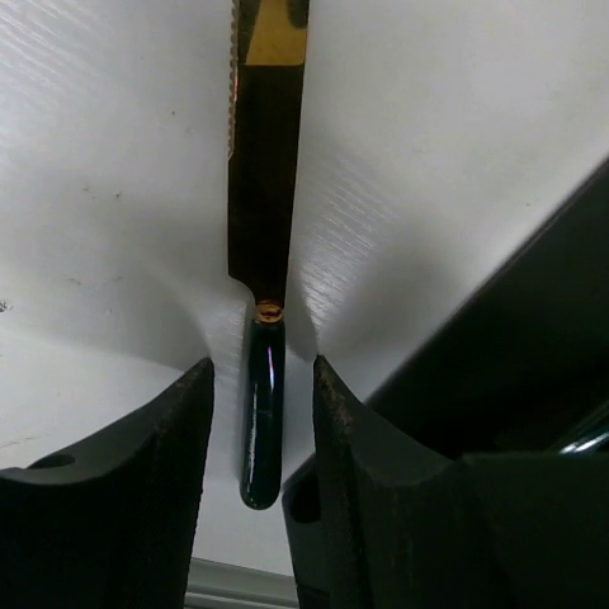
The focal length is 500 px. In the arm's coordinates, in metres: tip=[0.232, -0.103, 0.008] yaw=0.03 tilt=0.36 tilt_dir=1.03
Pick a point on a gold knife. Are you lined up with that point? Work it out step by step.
Gold knife: at (265, 189)
Where the gripper would land: (260, 364)
Error right in the picture ≈ 0.003 m
Error up in the picture ≈ 0.055 m
Picture right, in the arm's axes = (cos(yaw), sin(yaw)) = (cos(0.03), sin(0.03)) = (1.000, 0.030)
Picture up, in the arm's axes = (-sin(yaw), cos(yaw)) = (-0.030, 1.000)
Move = error right × picture right + error up × picture up = 0.003 × (1.000, 0.030) + 0.055 × (-0.030, 1.000) = (0.001, 0.055) m
New position = tip + move = (0.232, -0.103) + (0.001, 0.055) = (0.233, -0.048) m
Distance to move = √(0.001² + 0.055²) = 0.055 m
Lined up (within 0.02 m)? 0.055 ≥ 0.02, so no
